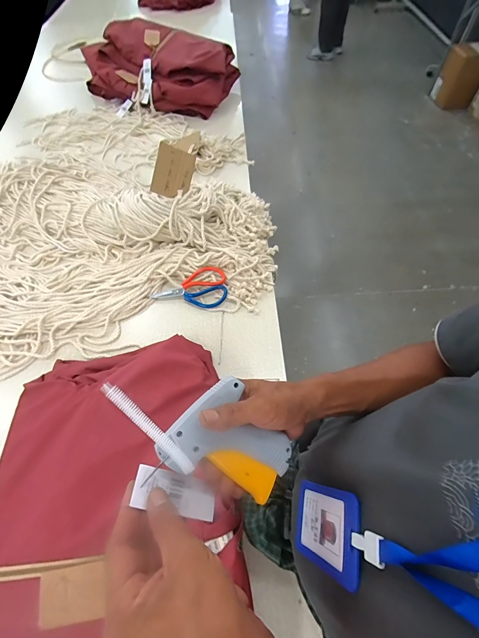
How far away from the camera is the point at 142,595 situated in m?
0.186

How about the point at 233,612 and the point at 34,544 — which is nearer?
the point at 233,612

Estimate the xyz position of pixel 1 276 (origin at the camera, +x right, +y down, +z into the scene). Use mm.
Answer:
(-617, -110, 740)

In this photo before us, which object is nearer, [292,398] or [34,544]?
[292,398]

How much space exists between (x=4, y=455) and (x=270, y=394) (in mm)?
450

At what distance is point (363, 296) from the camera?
5.260 feet

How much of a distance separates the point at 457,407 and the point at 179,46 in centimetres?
144.9

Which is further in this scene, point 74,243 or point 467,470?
point 74,243

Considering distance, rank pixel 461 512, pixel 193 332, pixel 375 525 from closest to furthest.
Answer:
pixel 461 512 → pixel 375 525 → pixel 193 332

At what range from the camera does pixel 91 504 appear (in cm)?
40.6

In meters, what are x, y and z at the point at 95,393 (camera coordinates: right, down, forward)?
(-0.241, 0.125, 0.478)

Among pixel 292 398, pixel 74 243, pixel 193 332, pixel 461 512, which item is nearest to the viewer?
pixel 461 512

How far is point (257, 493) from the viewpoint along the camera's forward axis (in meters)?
0.276

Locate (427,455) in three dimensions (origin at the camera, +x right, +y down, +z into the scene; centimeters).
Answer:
(12.7, 9.2, 19.3)

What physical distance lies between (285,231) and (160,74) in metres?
1.303

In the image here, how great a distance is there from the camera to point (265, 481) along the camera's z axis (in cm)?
28.1

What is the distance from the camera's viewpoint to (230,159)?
3.151ft

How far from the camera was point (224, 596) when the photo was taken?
7.27 inches

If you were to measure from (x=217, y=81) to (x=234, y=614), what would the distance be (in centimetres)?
142.2

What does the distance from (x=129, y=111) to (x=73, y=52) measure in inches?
28.67

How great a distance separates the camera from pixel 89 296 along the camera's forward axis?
2.271ft

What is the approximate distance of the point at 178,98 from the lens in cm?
107.9

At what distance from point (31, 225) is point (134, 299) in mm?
419
